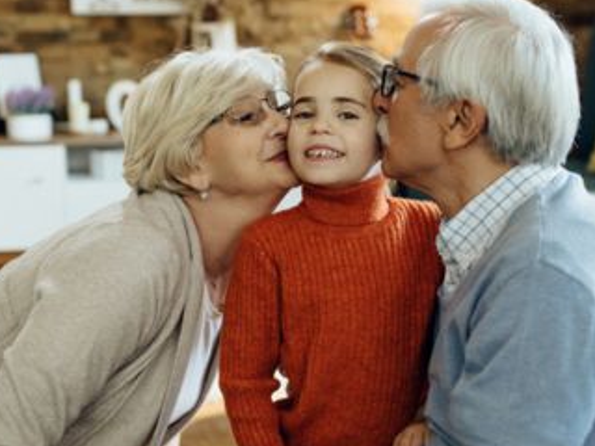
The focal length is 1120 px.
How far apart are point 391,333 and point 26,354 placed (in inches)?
19.3

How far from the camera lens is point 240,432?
5.21ft

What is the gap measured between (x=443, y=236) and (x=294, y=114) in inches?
12.7

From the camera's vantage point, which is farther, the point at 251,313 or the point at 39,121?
the point at 39,121

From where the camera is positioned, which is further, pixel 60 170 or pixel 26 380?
pixel 60 170

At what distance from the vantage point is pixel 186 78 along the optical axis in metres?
1.66

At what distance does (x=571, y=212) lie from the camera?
130 centimetres

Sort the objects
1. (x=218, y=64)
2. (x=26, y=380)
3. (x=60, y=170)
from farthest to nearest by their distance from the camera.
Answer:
(x=60, y=170), (x=218, y=64), (x=26, y=380)

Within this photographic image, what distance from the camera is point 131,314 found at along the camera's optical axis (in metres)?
1.49

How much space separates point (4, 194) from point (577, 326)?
10.4 ft

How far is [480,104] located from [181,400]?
73 cm

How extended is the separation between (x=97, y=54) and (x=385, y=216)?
125 inches

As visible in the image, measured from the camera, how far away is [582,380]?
1.19 meters

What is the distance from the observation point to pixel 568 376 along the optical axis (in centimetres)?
119

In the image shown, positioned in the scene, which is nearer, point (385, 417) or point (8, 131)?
point (385, 417)

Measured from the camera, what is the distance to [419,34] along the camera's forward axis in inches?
56.7

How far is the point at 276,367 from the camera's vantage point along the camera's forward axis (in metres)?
1.63

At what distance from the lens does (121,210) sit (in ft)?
5.39

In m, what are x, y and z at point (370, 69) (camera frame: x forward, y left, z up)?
(1.58, -0.10, 0.22)

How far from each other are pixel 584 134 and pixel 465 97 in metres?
2.69

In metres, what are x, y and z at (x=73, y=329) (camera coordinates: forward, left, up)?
(1.43, 0.28, -0.14)

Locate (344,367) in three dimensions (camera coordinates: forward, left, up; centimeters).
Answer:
(155, -7, -20)

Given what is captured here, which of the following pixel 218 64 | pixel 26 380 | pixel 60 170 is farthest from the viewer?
pixel 60 170
